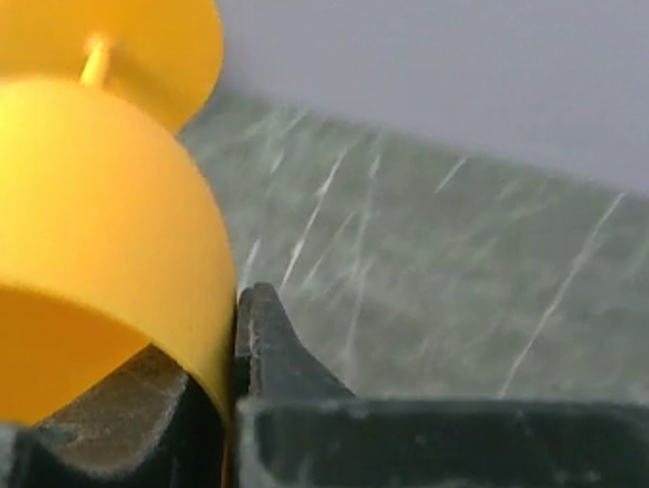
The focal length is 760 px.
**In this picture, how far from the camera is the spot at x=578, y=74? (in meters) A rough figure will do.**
Around 0.65 m.

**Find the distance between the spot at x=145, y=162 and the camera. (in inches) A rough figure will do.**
Around 5 in.

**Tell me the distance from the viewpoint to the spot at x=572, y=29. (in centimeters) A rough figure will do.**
Around 61 cm.

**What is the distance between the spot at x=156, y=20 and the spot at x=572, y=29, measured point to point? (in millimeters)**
Around 469 mm.

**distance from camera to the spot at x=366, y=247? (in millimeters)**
Around 727 mm.

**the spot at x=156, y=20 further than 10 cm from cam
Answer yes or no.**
Yes.

